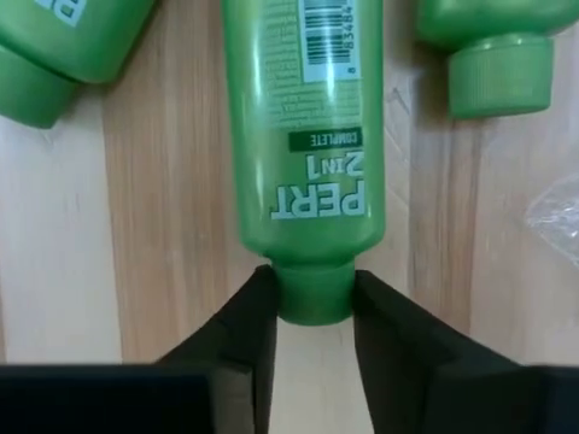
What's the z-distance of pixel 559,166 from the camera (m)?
0.114 meters, roughly.
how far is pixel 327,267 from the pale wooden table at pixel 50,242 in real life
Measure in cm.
My estimate is 9.0 centimeters.
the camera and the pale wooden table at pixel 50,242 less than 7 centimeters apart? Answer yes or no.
No.
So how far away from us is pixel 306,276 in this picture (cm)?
9.7 centimeters, roughly.
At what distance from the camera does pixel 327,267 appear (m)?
I'd estimate 0.097 meters.
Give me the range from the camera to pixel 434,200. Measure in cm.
It's roughly 11.7 centimeters from the lens.
